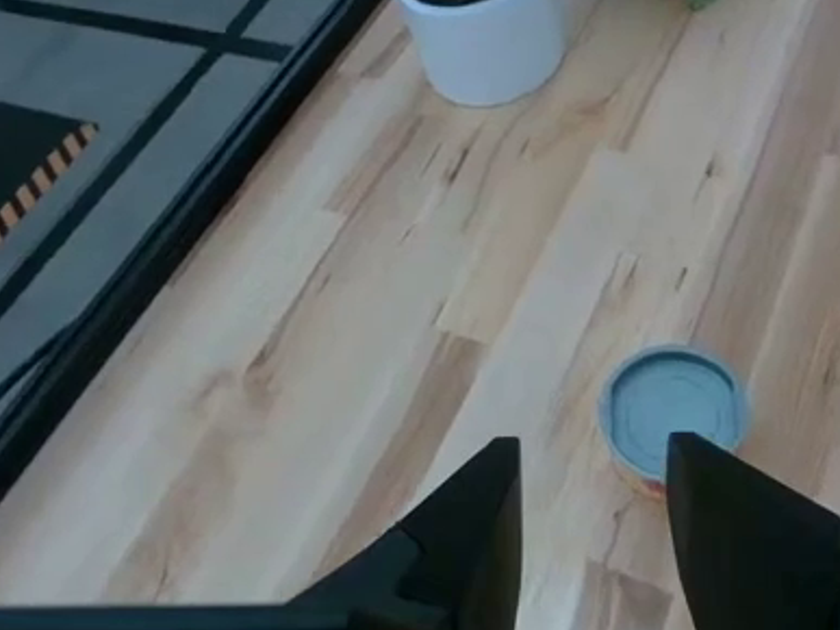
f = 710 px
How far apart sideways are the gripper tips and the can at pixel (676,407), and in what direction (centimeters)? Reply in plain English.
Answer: The arm's lateral step to align the jaws with the can at pixel (676,407) is 5.6 centimeters to the right.
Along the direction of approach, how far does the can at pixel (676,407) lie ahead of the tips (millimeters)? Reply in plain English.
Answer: In the gripper's forward direction, the gap from the tips to the can at pixel (676,407) measures 190 millimeters.
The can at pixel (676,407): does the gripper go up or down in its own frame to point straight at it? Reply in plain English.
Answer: To aim directly at the can at pixel (676,407), the end effector must shift, in its own frame, down.
